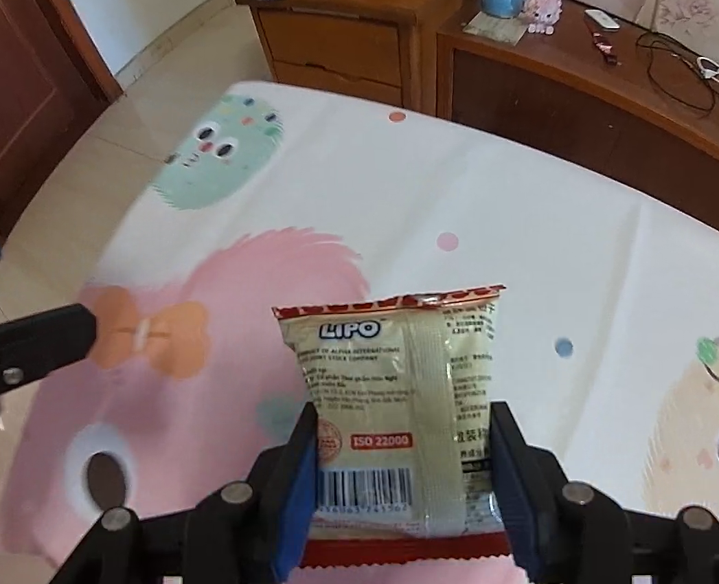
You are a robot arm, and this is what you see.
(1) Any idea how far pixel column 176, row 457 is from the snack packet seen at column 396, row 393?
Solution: 16.4 centimetres or so.
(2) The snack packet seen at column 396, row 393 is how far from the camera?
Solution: About 11.3 centimetres.
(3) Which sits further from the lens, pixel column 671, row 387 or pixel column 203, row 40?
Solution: Pixel column 203, row 40, I'd say.
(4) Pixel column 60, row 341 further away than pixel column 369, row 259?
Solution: nope
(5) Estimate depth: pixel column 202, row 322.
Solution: Somewhere near 24.1 centimetres.
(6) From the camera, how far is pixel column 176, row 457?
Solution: About 21.0 centimetres.
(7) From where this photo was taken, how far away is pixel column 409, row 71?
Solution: Roughly 82.0 centimetres from the viewpoint.
